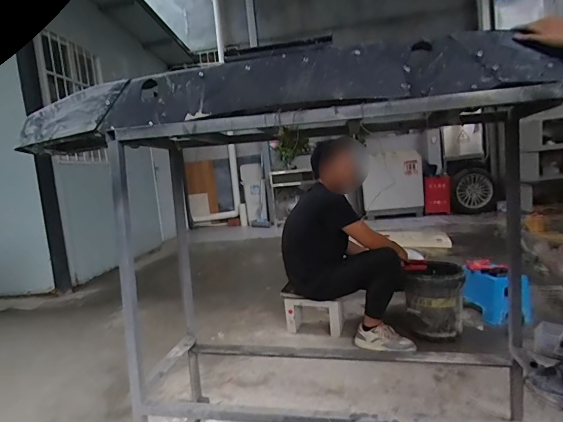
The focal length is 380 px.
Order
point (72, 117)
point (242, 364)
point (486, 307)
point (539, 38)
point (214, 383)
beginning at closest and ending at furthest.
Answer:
point (539, 38)
point (72, 117)
point (214, 383)
point (242, 364)
point (486, 307)

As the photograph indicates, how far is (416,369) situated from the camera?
157.4 cm

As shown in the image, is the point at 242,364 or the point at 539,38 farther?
the point at 242,364

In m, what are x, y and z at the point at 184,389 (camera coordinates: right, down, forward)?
(-0.411, 0.749, 1.582)

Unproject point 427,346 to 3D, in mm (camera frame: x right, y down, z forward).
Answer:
(688, 643, 1843)

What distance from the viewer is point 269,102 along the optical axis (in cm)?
107.0

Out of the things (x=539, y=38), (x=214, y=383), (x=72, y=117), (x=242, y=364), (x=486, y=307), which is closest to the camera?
(x=539, y=38)

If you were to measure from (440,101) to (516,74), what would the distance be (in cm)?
21.9

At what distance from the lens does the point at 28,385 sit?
1.649 meters

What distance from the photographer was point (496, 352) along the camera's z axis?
1.758 m

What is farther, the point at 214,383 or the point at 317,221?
the point at 317,221

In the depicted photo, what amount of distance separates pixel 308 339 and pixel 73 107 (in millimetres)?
1458

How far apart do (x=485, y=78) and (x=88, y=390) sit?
73.67 inches

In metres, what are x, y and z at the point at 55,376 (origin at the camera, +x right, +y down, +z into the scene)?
(-1.055, 0.775, 1.733)

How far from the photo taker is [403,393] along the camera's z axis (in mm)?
1478

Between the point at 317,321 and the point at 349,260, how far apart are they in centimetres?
43.9

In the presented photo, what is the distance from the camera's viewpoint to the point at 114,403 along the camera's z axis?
1507 millimetres

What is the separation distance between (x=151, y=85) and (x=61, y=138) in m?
0.326

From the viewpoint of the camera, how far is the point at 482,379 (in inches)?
58.78

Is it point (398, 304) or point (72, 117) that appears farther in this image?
point (398, 304)

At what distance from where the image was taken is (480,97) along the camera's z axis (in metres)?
0.826

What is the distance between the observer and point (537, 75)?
2.954ft

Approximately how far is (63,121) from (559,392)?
58.42 inches
